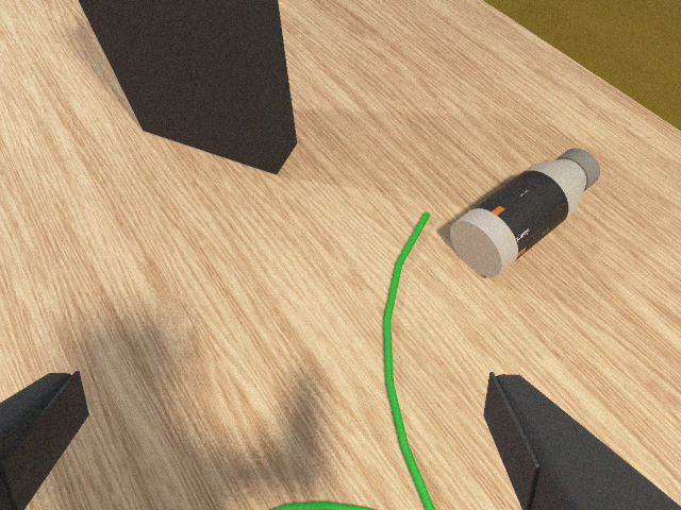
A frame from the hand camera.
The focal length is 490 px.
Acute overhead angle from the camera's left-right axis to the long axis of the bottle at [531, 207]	39°
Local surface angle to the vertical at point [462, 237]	0°
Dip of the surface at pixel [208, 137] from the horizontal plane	90°
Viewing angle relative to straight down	31°
